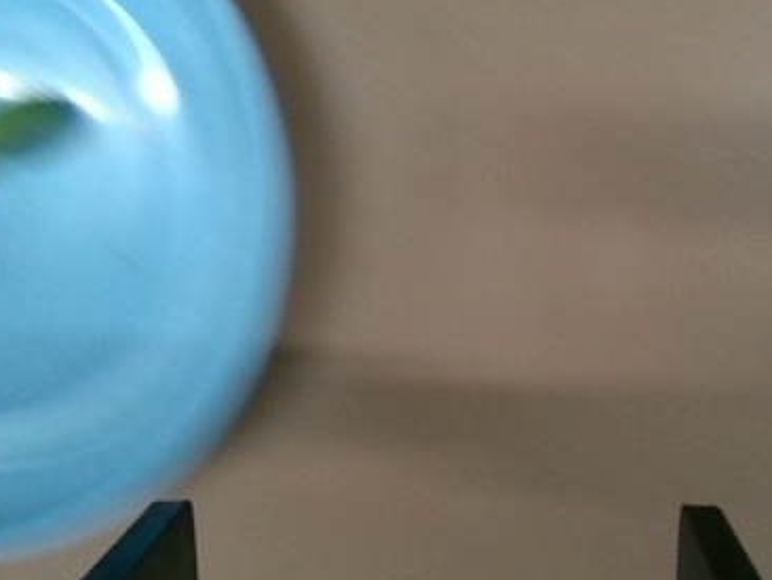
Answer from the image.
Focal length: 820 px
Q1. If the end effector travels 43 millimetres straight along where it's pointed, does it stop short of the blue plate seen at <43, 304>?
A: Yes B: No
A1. A

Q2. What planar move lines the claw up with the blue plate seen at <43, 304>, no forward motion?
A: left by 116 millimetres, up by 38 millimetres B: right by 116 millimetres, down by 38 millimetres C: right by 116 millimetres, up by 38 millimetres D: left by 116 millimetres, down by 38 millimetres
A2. A

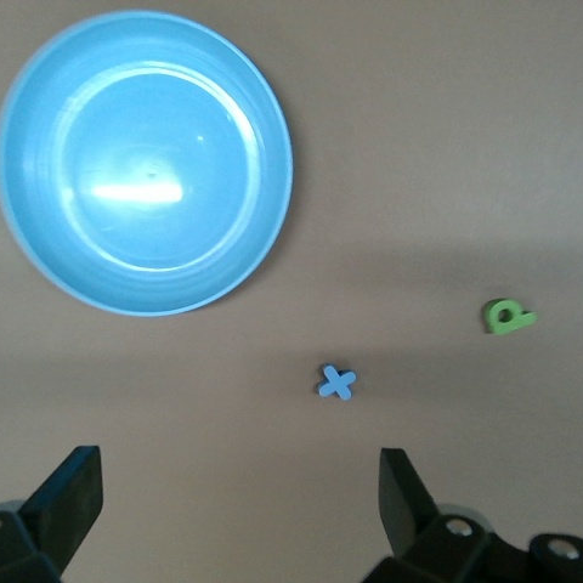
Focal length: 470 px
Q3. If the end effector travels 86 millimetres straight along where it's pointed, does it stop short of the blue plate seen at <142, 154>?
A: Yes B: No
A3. A

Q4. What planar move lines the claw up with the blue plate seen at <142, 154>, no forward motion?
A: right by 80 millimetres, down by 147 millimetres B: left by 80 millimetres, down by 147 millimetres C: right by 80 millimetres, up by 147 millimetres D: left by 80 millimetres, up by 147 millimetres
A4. D

